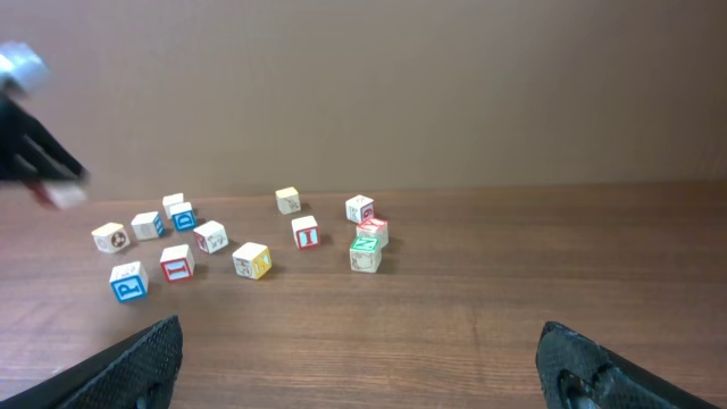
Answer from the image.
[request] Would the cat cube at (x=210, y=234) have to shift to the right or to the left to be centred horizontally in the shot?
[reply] right
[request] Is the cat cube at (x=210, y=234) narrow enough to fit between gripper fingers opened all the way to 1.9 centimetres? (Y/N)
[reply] N
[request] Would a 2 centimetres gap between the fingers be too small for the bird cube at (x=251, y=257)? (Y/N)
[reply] Y
